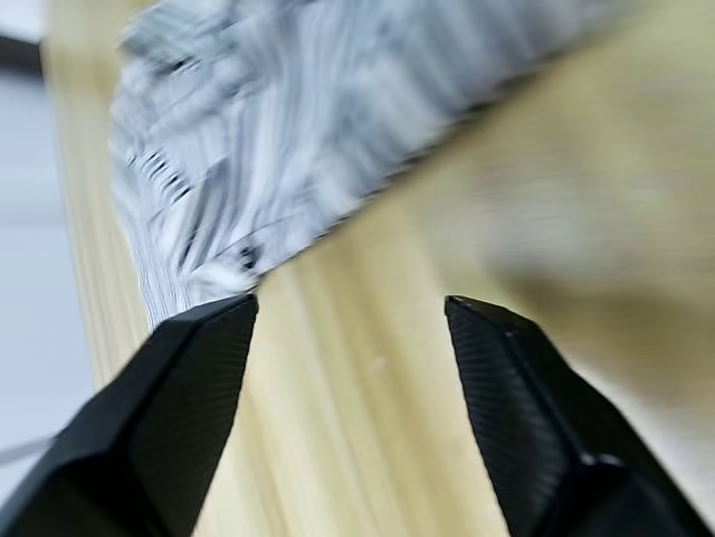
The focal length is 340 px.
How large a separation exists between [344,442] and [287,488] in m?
0.062

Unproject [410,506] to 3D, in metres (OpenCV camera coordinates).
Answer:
(0.019, 0.085, 0.132)

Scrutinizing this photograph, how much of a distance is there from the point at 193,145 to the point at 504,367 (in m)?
0.227

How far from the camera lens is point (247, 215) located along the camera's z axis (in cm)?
18.8

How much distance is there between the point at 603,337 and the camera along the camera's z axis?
0.084m

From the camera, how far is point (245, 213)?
188 millimetres

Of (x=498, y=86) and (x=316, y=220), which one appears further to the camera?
(x=316, y=220)

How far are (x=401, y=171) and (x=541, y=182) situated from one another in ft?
0.150

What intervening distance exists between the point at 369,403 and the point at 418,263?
65 millimetres

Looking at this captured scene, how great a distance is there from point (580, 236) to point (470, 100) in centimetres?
4.9

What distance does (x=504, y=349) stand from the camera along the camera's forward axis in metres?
0.065

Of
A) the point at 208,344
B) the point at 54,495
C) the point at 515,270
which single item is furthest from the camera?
the point at 515,270

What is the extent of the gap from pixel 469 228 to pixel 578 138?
1.35 inches

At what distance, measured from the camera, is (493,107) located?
0.095 meters

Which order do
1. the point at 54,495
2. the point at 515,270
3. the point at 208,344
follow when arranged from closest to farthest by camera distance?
1. the point at 54,495
2. the point at 208,344
3. the point at 515,270

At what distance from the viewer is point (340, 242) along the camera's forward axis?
0.146 metres

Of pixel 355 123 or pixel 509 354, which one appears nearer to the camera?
pixel 509 354

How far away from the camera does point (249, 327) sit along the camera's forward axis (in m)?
0.097

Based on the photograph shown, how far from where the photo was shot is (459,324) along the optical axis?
3.66 inches

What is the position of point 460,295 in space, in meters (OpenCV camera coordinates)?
(0.032, 0.003, 0.108)

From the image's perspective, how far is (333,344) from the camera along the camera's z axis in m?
0.157

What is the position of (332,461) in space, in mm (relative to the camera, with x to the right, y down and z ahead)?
(-14, 84, 163)
